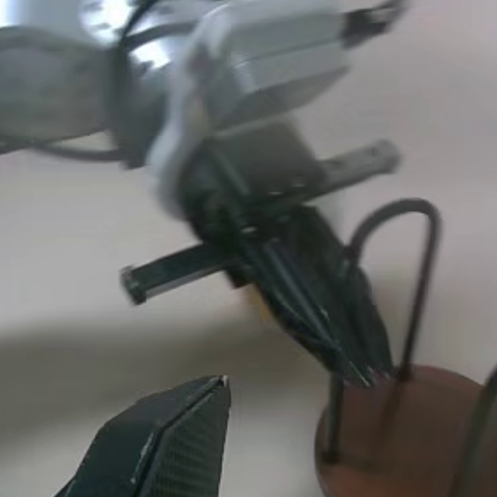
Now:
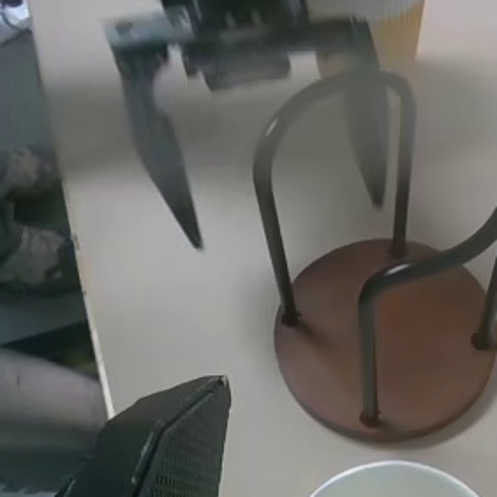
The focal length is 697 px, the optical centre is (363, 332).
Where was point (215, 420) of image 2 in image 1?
on the gripper
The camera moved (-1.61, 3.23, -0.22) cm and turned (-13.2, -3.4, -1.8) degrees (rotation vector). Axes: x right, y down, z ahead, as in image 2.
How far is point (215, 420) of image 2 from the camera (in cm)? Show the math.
Match in image 1: it moves with the camera, so can't triangulate
Estimated depth ≈ 9.8 cm
